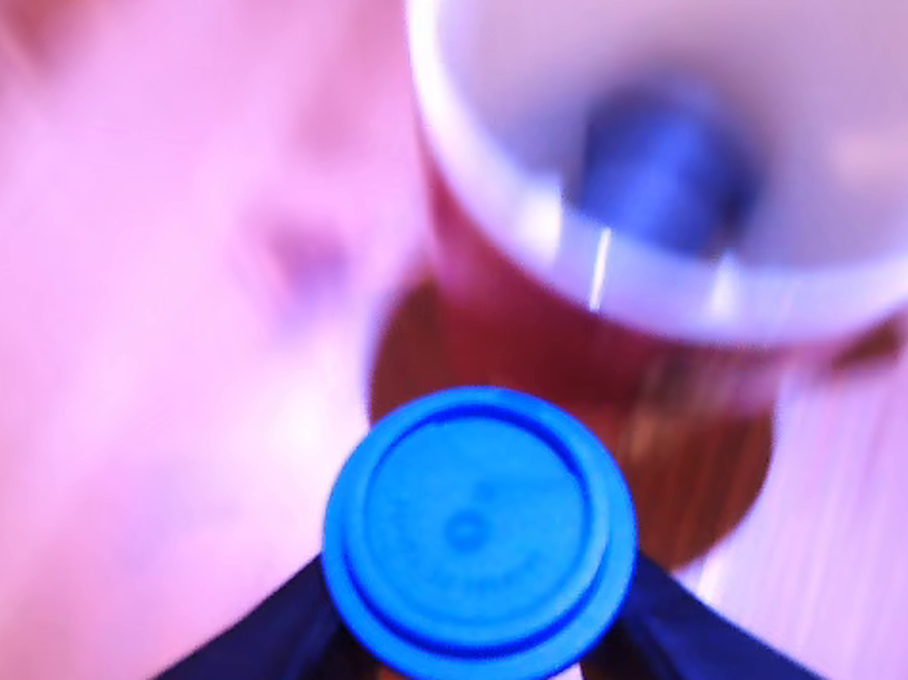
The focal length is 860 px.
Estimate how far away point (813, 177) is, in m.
0.152
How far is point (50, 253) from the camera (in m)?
0.181
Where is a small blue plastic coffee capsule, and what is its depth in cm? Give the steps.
Location: (481, 539)
Edges: (341, 472), (617, 610)
Span in the image = sqrt((617 - 341)^2 + (610 - 472)^2) = 309 px
Physical span: about 3.2 cm
Depth = focal length * physical span / span in the image = 860 * 3.2 / 309 = 8.9 cm
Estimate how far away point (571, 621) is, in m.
0.084
